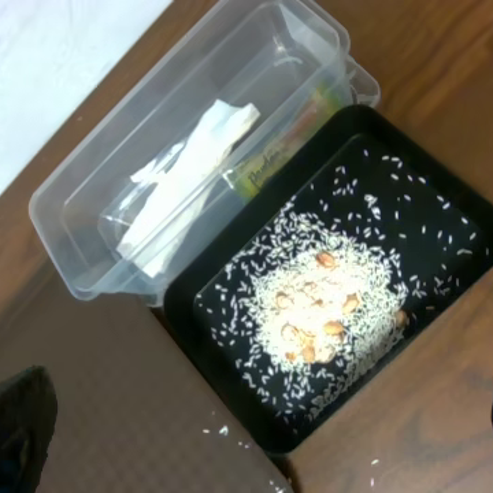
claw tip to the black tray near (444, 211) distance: 33.6 centimetres
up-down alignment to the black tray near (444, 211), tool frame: down by 6.3 centimetres
